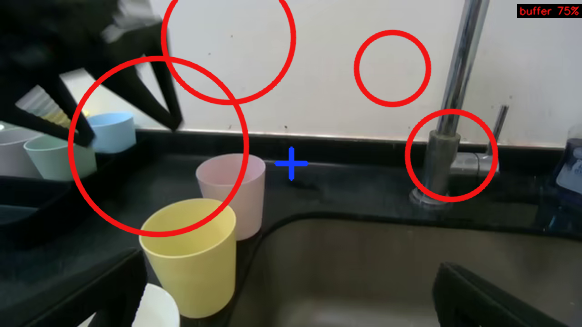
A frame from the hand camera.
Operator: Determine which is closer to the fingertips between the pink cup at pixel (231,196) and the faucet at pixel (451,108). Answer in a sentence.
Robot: The jaws are nearer to one of the pink cup at pixel (231,196) and the faucet at pixel (451,108), namely the pink cup.
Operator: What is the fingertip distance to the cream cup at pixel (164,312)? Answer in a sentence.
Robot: From the fingertips, the distance to the cream cup at pixel (164,312) comes to 11.3 cm.
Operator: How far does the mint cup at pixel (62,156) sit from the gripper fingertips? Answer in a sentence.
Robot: The separation between the fingertips and the mint cup at pixel (62,156) measures 42.7 cm.
